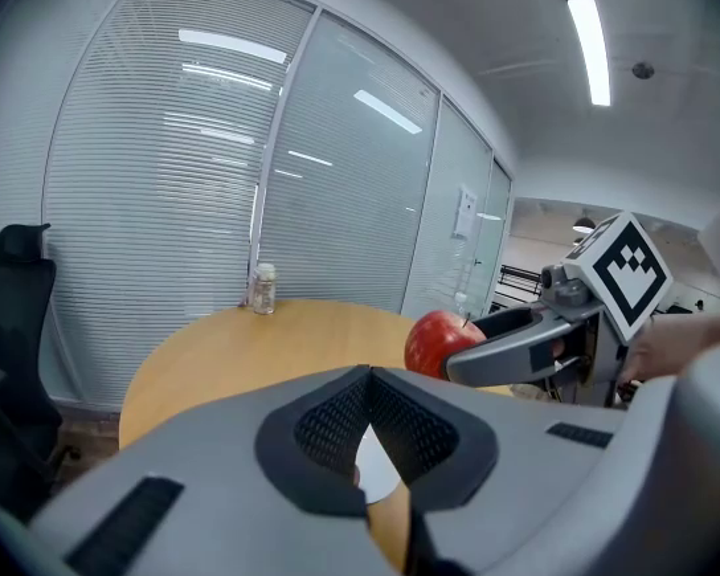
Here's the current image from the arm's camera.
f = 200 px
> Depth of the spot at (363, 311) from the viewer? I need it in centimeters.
About 89 centimeters from the camera.
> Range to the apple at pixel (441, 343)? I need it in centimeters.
Roughly 15 centimeters from the viewpoint.
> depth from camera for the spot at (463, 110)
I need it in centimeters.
It's about 131 centimeters away.
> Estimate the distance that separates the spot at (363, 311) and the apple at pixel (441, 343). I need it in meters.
It's about 0.74 meters.
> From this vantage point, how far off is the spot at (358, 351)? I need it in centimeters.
Maybe 58 centimeters.
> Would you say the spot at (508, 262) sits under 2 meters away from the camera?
No.
